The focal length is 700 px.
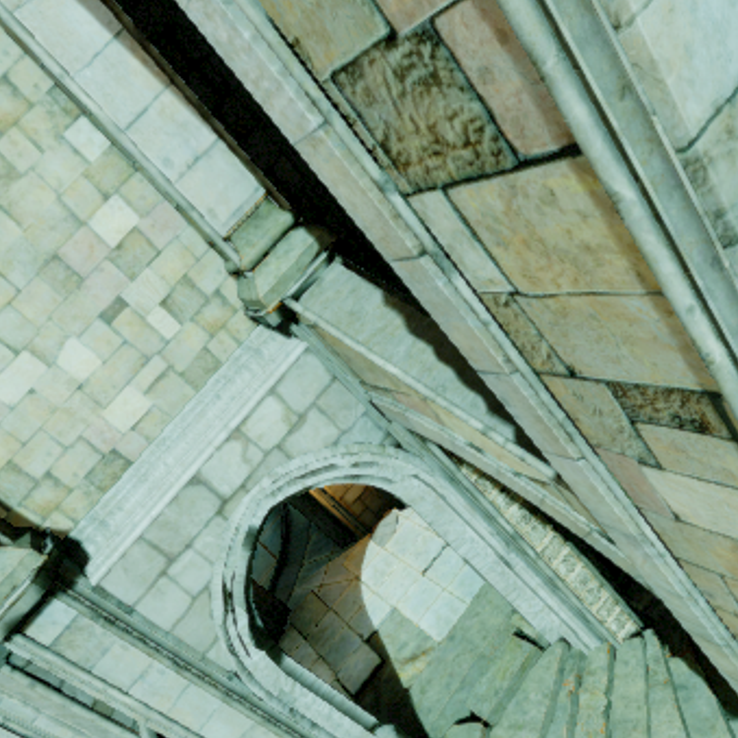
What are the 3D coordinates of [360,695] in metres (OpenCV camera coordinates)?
(-0.14, 5.66, 11.30)

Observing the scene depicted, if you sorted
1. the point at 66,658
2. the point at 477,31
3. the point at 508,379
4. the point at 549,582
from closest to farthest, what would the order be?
1. the point at 477,31
2. the point at 508,379
3. the point at 66,658
4. the point at 549,582

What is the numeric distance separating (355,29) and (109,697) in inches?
261

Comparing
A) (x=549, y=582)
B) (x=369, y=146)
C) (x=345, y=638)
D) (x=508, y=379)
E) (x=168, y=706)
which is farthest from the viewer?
(x=345, y=638)

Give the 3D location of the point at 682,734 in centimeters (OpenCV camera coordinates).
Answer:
(416, 484, 849)

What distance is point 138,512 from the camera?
7.00m

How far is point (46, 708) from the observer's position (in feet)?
23.8

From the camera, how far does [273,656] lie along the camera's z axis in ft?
26.0

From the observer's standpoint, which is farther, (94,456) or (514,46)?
(94,456)

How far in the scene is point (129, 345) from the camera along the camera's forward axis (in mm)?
7170

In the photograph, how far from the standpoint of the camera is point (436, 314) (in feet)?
14.7

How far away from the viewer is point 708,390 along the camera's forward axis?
10.4 feet

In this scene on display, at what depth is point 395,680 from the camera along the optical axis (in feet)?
36.2

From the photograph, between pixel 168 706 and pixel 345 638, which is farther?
pixel 345 638

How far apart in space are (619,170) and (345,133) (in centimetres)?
155

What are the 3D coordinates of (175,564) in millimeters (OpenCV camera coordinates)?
(-2030, 2088, 7131)

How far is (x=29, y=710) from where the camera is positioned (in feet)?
25.1

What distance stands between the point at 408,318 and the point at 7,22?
399 centimetres

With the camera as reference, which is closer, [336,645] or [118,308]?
[118,308]

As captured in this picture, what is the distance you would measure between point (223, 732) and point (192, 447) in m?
3.21

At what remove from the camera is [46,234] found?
22.3 ft

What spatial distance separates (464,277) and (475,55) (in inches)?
58.0

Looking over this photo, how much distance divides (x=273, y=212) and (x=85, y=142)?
1.79 m
